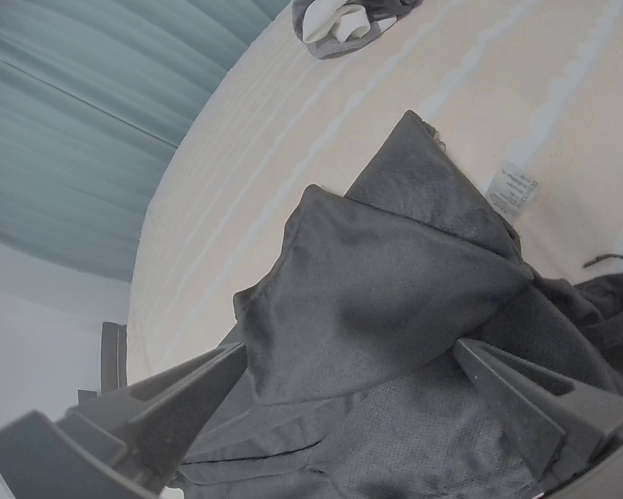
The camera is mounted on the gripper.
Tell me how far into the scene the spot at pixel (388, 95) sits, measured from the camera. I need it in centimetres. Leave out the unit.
16.5

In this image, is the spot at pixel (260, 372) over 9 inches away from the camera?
no

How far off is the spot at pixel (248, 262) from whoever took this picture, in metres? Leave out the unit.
0.241

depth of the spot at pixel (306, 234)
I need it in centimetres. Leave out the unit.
17.7

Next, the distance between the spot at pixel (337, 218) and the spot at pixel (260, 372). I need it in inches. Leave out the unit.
5.1

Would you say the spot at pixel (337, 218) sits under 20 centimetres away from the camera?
yes

